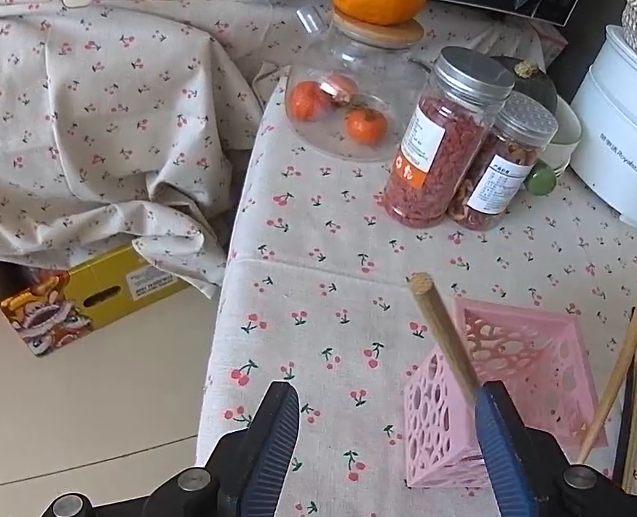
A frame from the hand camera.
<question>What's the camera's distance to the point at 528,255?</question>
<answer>approximately 382 mm</answer>
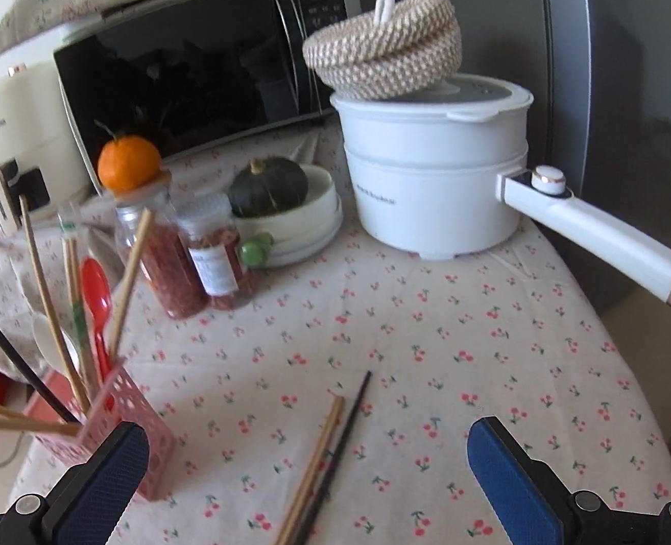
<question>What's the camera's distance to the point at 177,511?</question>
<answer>approximately 226 mm</answer>
